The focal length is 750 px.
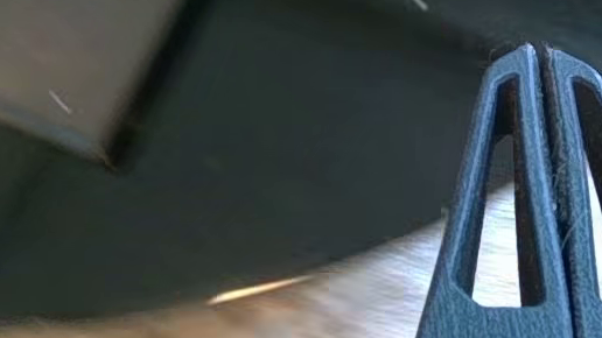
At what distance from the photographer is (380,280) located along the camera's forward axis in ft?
2.599

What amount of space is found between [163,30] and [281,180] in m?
0.095

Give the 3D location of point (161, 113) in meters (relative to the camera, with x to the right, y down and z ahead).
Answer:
(-0.064, -0.027, 0.386)

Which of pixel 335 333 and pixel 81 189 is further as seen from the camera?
pixel 335 333

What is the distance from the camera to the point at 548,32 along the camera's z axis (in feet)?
1.213

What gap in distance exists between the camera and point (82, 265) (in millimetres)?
374

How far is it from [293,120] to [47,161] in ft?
0.371

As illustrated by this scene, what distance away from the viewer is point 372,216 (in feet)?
1.182

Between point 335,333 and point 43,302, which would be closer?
point 43,302

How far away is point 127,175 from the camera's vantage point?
0.381 metres

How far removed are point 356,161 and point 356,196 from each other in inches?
0.67

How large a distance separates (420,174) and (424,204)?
0.049ft

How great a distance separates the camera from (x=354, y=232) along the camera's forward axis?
36.0 centimetres

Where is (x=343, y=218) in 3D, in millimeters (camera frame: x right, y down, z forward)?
(21, 23, 363)

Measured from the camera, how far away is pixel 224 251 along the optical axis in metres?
0.368

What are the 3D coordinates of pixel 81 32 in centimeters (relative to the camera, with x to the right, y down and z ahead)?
(-10.3, -6.7, 39.2)

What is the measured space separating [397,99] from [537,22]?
0.275 feet

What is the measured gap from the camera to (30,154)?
388 millimetres

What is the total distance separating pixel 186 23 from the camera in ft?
1.293

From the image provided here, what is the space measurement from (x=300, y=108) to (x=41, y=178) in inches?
4.75
